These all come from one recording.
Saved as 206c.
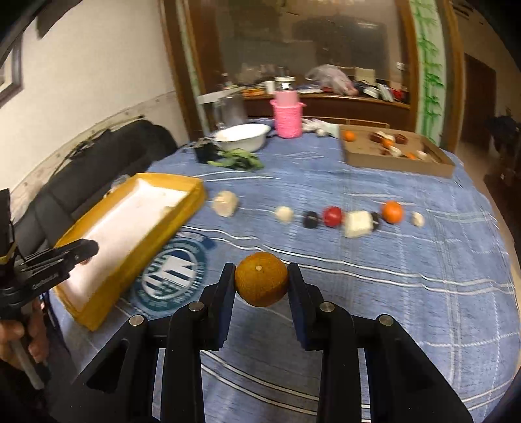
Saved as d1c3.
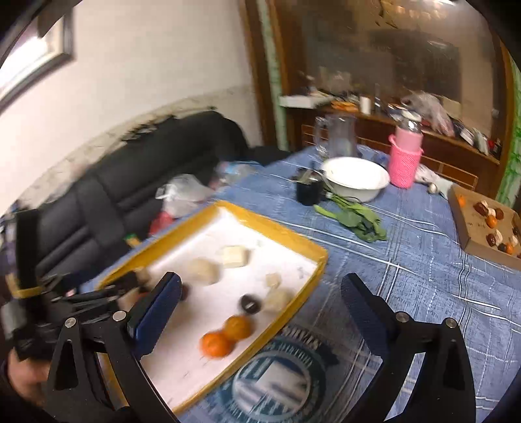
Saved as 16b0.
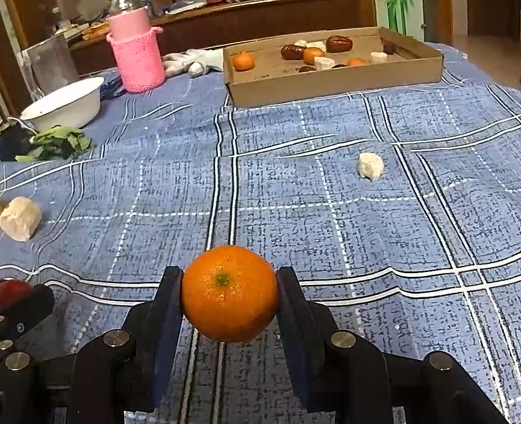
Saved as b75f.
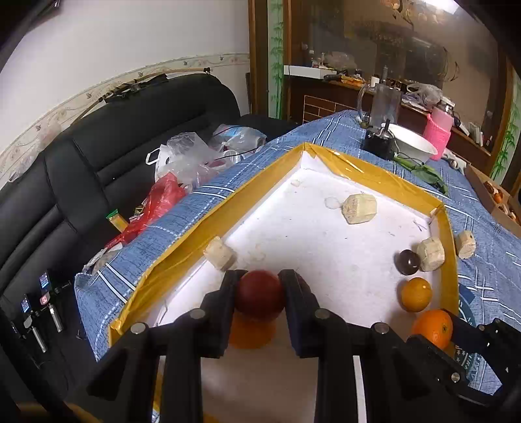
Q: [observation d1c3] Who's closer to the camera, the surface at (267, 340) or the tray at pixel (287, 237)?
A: The surface at (267, 340).
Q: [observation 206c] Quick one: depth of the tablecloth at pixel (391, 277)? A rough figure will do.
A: About 7 in.
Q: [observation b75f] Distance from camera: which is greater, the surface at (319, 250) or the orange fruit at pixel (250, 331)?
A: The more distant is the surface at (319, 250).
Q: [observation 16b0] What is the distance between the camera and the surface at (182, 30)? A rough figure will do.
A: About 32 in from the camera.
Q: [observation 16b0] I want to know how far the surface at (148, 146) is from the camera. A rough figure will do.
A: Around 13 in.
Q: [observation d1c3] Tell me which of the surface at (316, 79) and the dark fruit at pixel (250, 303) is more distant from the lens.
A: Probably the surface at (316, 79).
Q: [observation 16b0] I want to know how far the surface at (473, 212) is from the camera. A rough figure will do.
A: Depth: 8 in.
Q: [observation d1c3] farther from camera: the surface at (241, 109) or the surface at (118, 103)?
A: Probably the surface at (241, 109).
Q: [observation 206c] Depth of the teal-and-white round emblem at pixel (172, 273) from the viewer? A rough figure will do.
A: Maybe 10 in.
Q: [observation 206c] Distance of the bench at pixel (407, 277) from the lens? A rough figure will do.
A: Around 7 in.
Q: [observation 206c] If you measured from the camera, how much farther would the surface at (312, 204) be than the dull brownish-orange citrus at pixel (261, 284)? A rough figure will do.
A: Close to 8 in.
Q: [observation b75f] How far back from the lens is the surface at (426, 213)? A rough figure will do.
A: I'd estimate 8 in.
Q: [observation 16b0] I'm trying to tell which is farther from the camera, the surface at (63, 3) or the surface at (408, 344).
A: The surface at (63, 3) is the farther one.
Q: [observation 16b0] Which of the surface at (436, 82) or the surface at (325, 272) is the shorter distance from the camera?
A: The surface at (325, 272) is in front.
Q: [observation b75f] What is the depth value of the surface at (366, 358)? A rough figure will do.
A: The camera is 2 in from the surface at (366, 358).
